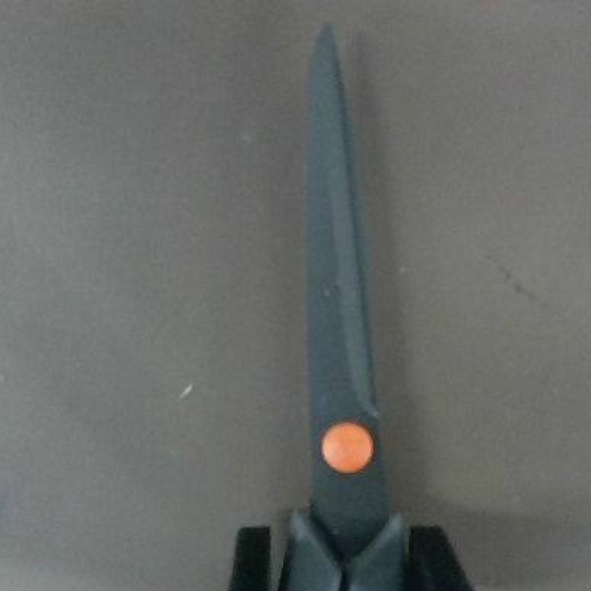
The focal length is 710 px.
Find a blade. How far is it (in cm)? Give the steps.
Pixel: (349, 501)
Edge pixels: (339, 67), (351, 556)
Apparent size = √((351 - 339)² + (556 - 67)²) = 489 px
Physical size ≈ 9.9 cm
Distance from the camera = focal length × physical size / apparent size = 710 × 9.9 / 489 = 14.4 cm
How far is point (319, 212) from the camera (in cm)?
14.2
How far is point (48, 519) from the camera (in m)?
0.165
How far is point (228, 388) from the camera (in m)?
0.159
